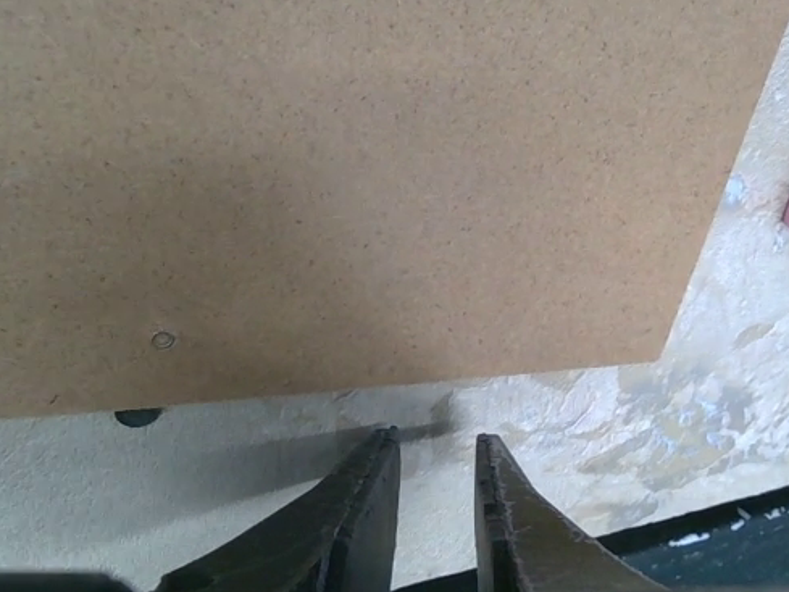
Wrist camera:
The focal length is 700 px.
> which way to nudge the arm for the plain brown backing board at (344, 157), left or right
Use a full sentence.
To center on the plain brown backing board at (344, 157), the arm must translate left.
